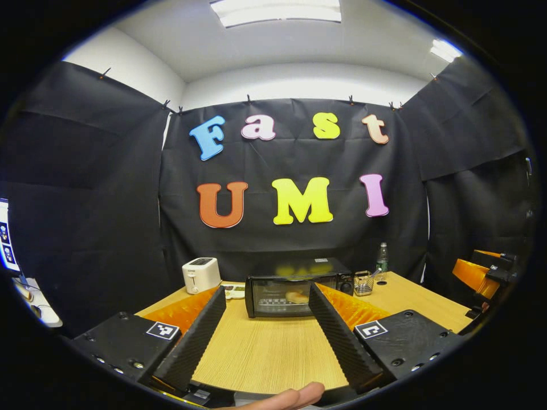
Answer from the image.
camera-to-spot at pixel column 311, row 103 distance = 110.4 cm
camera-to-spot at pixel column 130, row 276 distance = 65.0 cm
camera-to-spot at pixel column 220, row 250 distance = 96.6 cm
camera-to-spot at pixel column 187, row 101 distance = 137.1 cm
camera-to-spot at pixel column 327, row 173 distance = 101.5 cm
